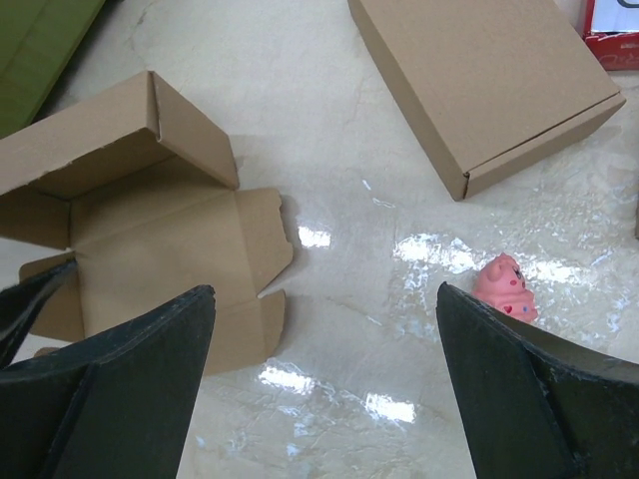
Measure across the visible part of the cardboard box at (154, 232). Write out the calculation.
Actual span ≈ 22.0 cm
Edges: (22, 276), (277, 192)
Span in pixels = sqrt((277 - 22)^2 + (276 - 192)^2) = 268 px
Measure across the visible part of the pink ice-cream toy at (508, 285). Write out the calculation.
Actual span ≈ 3.4 cm
Edges: (480, 271), (534, 298)
Span in pixels = sqrt((534 - 480)^2 + (298 - 271)^2) = 60 px
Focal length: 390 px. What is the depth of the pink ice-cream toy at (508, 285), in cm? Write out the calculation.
Depth = focal length * actual span / span in pixels = 390 * 3.4 / 60 = 22.1 cm
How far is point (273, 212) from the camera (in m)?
0.309
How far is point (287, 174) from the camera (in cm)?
31.2
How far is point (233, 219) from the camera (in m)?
0.320
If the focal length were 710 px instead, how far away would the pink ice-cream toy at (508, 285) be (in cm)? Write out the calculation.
Depth = focal length * actual span / span in pixels = 710 * 3.4 / 60 = 40.2 cm
